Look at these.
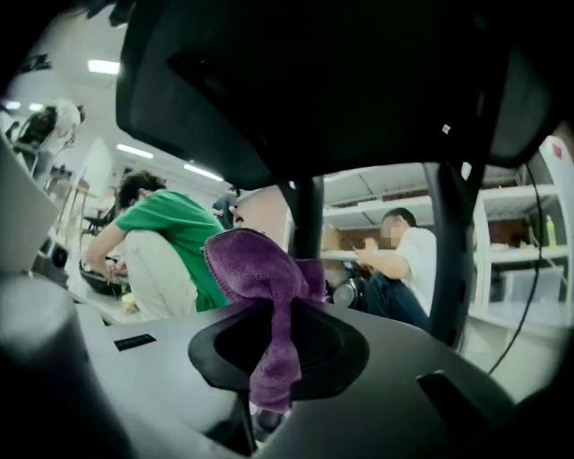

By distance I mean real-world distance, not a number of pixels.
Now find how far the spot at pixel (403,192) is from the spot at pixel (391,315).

about 162.2 centimetres

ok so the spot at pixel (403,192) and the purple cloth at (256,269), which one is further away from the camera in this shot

the spot at pixel (403,192)

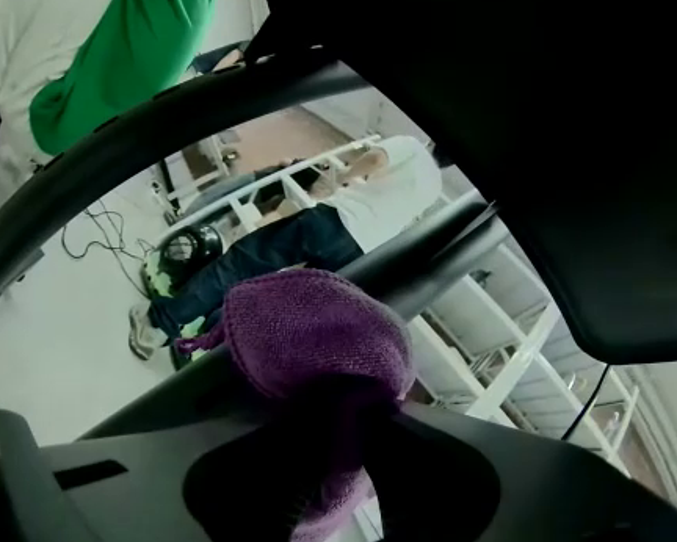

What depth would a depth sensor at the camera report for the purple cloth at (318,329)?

about 7.2 centimetres

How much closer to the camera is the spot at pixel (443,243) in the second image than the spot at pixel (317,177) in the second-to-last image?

7.2 centimetres

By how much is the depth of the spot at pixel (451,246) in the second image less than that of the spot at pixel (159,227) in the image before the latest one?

25.6 centimetres

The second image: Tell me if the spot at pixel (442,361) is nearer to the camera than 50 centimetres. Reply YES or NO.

NO

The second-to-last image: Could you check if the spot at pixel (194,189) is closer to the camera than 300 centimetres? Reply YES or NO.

NO

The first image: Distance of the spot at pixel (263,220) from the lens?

about 351.2 centimetres

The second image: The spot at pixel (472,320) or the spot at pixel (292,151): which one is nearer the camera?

the spot at pixel (472,320)

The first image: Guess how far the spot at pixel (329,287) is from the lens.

about 113.4 centimetres

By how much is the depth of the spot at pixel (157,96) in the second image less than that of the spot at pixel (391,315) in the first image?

22.8 centimetres

